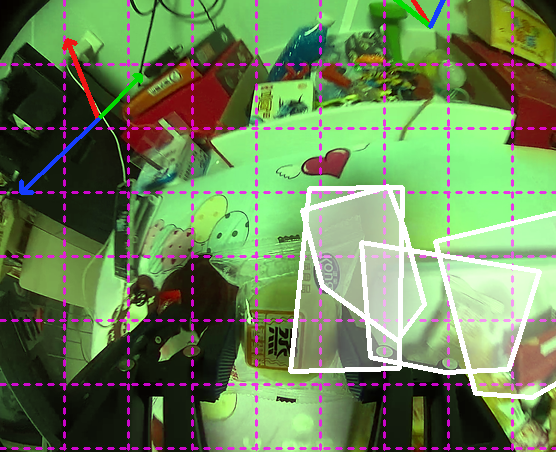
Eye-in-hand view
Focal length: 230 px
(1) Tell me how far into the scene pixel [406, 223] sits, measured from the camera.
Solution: ~18 centimeters
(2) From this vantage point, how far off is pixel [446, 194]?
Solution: ~18 centimeters
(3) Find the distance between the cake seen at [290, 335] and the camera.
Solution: ~9 centimeters
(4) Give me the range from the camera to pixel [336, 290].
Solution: ~10 centimeters
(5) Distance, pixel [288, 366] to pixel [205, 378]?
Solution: ~4 centimeters
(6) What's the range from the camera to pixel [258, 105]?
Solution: ~34 centimeters
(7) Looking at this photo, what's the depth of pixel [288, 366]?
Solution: ~9 centimeters
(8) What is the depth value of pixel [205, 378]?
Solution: ~6 centimeters
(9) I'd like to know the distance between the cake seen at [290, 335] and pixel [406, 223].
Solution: ~15 centimeters
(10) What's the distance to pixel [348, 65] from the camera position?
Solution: ~33 centimeters
